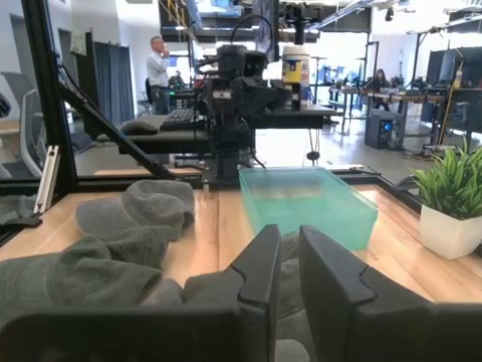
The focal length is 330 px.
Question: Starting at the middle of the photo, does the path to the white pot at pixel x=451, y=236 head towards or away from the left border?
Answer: away from

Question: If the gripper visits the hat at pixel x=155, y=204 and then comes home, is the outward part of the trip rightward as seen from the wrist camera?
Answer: no

